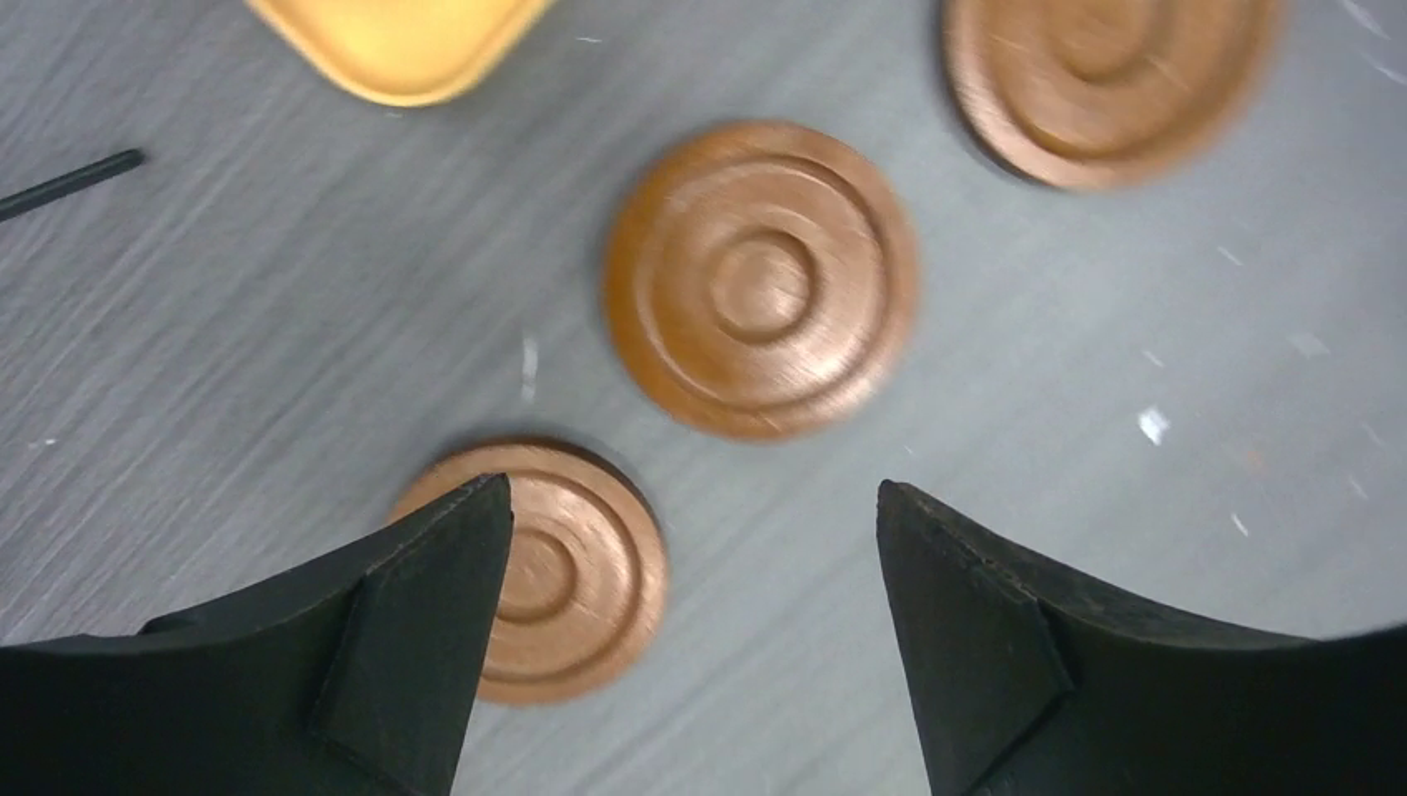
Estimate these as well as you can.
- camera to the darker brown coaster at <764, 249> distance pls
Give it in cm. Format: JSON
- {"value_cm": 24.7}
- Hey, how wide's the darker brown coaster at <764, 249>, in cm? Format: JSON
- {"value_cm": 10.8}
